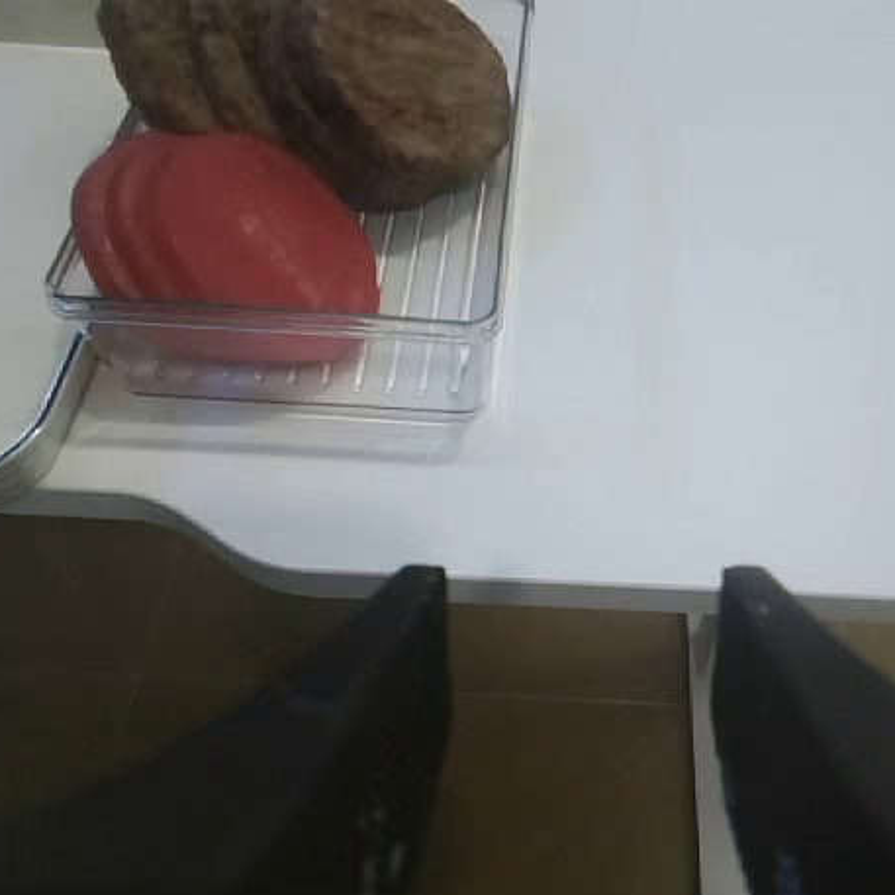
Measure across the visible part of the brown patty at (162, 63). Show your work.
Real size ≈ 2.5 cm
Endpoints: (118, 74), (190, 57)
Apparent size = √((190 − 118)² + (74 − 57)²) = 74 px
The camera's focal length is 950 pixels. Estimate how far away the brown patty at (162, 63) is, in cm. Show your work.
Distance = focal length × real size / apparent size = 950 × 2.5 / 74 = 32.1 cm
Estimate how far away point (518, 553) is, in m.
0.301
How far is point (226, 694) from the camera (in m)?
1.028
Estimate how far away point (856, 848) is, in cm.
6.8
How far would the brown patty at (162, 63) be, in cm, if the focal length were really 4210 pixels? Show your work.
Distance = focal length × real size / apparent size = 4210 × 2.5 / 74 = 142.2 cm
